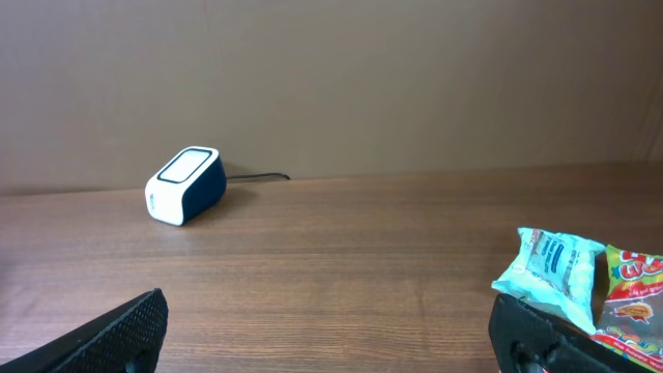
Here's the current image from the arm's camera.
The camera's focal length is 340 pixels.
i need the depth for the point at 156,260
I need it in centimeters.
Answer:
44.5 centimeters.
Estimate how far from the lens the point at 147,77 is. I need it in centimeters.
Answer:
The camera is 58.1 centimeters from the point at 147,77.
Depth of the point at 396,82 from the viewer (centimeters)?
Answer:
About 55.5 centimeters.
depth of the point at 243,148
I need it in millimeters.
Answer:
It's roughly 630 millimeters from the lens.
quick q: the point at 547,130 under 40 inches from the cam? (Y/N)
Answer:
Y
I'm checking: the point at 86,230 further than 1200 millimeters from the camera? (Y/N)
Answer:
N
